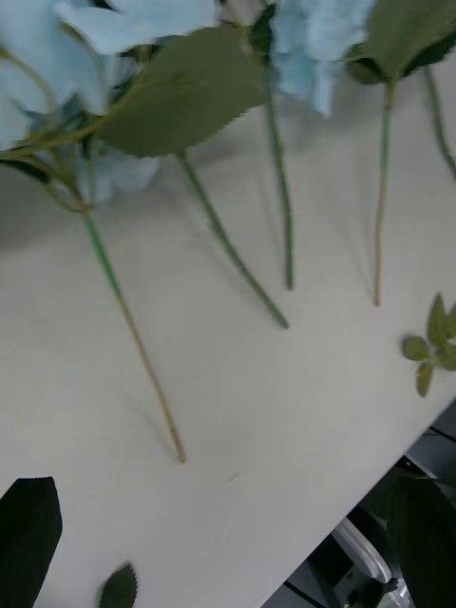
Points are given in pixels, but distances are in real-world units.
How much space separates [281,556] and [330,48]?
0.43m

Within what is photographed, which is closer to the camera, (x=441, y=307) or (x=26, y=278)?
(x=26, y=278)

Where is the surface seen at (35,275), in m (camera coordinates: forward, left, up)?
(0.223, 0.114, 0.018)

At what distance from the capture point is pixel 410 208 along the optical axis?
378 millimetres

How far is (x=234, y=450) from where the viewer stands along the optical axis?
0.32 meters

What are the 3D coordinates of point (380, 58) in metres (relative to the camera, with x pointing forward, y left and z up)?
(0.248, -0.104, 0.166)

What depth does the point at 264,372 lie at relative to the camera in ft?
1.05

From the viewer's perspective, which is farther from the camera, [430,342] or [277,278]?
[430,342]

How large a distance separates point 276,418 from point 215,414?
0.07 meters

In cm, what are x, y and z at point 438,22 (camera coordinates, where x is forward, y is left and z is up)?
(22.2, -12.8, 17.0)

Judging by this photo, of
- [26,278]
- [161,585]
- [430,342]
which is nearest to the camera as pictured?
[26,278]

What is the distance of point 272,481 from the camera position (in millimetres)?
344

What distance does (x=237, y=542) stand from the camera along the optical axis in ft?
1.10

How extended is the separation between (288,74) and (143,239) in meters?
0.15

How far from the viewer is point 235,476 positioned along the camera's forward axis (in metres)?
0.32

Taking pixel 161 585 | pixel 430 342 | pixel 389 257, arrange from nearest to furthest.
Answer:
pixel 161 585
pixel 389 257
pixel 430 342

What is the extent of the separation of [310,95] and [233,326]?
0.17 meters

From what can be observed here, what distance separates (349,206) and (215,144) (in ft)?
0.46

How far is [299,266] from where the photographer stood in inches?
12.58

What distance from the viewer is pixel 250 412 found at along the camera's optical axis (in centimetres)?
31.9

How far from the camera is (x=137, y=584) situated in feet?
0.95

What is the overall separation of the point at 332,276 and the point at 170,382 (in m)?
0.17

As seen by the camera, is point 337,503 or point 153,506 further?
point 337,503
